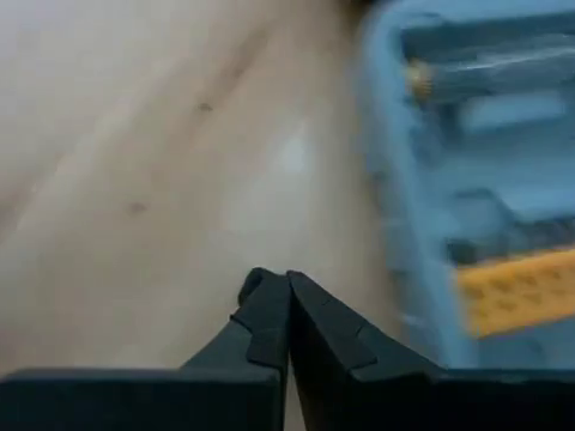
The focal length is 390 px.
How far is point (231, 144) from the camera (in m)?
0.109
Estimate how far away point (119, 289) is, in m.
0.099
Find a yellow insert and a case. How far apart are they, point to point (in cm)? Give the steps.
Yellow insert: at (534, 287), depth ≈ 10.6 cm
Case: at (498, 157), depth ≈ 12.0 cm
Gap in the image plane ≈ 3.8 cm
Depth gap = 12.0 - 10.6 = 1.4 cm
Total distance = √(gap in the image plane² + depth gap²) = √(3.8² + 1.4²) = 4.0 cm
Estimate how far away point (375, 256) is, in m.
0.114
